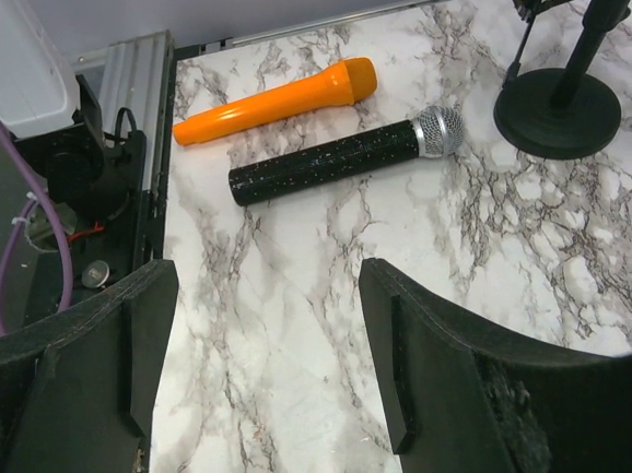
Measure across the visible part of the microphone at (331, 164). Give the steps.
Real span ≈ 23.0 cm
Endpoints: (232, 196), (463, 123)
Apparent span = √((463 − 232)² + (196 − 123)²) = 242 px
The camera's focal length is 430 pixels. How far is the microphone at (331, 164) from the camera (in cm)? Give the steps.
Distance = focal length × real span ÷ apparent span = 430 × 23.0 ÷ 242 = 40.9 cm
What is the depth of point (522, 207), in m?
0.387
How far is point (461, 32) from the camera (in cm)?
51.2
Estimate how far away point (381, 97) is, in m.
0.485
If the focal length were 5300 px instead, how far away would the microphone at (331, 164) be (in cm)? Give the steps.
Distance = focal length × real span ÷ apparent span = 5300 × 23.0 ÷ 242 = 503.7 cm
